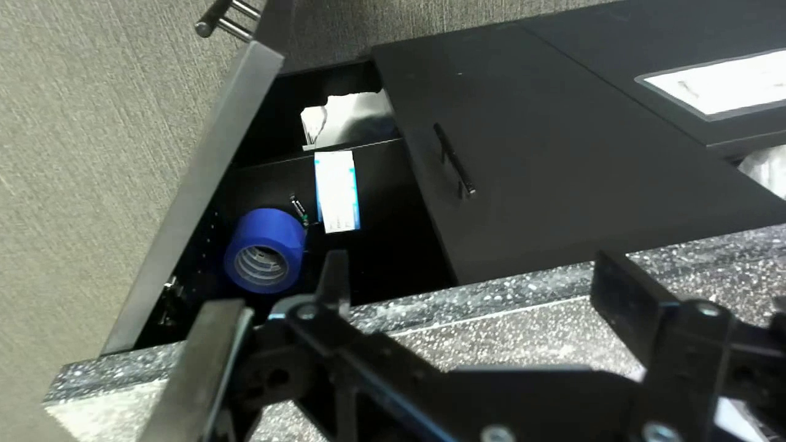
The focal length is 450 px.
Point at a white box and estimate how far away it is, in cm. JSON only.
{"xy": [336, 193], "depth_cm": 66.0}
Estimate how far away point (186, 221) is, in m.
0.320
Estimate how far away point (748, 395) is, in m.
0.115
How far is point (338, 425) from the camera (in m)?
0.100
